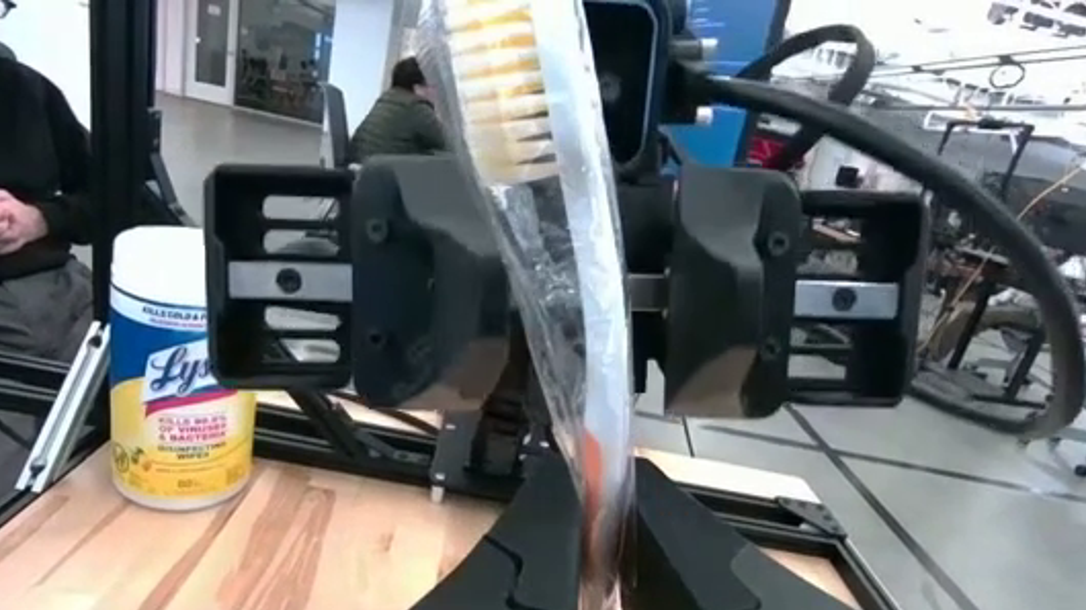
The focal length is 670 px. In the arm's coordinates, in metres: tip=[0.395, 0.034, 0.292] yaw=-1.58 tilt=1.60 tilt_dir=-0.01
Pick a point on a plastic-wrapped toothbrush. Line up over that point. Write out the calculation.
Plastic-wrapped toothbrush: pixel (503, 48)
Going straight down, the gripper lands: below the picture
Offset right in the picture ~ -0.027 m
Offset up in the picture ~ -0.002 m
Picture right, in the arm's axes = (cos(yaw), sin(yaw)) = (cos(-1.58), sin(-1.58)) = (-0.009, -1.000)
Picture up, in the arm's axes = (-sin(yaw), cos(yaw)) = (1.000, -0.009)
Move = offset right * picture right + offset up * picture up = -0.027 * (-0.009, -1.000) + (-0.002) * (1.000, -0.009) = (-0.002, 0.027) m
Target = tip + move = (0.395, 0.034) + (-0.002, 0.027) = (0.393, 0.061) m
Length of the move = sqrt((-0.002)**2 + 0.027**2) = 0.027 m
Already lined up (within 0.02 m)? 0.027 >= 0.02, so no
